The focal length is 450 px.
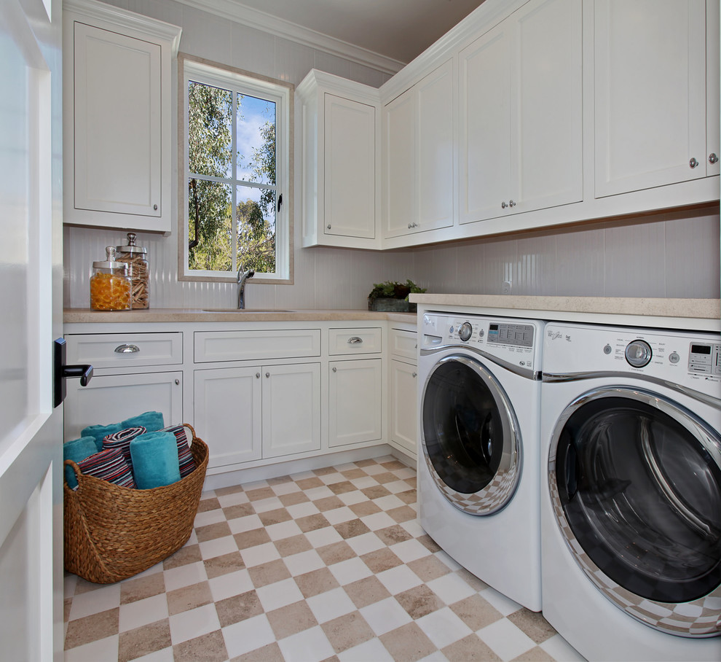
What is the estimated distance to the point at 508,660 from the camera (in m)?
1.22

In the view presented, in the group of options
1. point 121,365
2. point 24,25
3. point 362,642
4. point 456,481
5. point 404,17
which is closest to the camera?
point 24,25

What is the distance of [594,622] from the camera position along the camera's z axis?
1.15 meters

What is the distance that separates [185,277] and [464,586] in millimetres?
2190

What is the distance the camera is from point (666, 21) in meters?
1.47

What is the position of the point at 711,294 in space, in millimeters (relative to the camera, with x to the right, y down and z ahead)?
(1317, -135, 1682)

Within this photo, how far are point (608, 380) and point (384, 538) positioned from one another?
3.80 ft

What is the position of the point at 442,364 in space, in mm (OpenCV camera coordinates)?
(308, 125, 1685)

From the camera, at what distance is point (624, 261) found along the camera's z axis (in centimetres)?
198

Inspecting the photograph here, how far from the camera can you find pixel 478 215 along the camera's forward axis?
2295mm

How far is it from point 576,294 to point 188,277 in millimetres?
2171

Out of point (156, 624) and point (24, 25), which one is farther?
point (156, 624)

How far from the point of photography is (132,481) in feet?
5.29

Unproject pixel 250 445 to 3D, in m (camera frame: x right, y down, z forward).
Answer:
(-0.57, 0.60, 2.32)

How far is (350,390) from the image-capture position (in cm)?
261

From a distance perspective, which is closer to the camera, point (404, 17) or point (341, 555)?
point (341, 555)

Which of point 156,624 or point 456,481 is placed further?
point 456,481

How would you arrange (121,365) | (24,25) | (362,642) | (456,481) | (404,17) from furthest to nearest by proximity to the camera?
1. (404,17)
2. (121,365)
3. (456,481)
4. (362,642)
5. (24,25)

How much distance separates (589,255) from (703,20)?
96 cm

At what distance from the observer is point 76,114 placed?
217 cm

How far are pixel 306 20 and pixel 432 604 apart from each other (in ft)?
10.8

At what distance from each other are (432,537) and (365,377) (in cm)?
106

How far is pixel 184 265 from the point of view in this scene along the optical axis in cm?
271
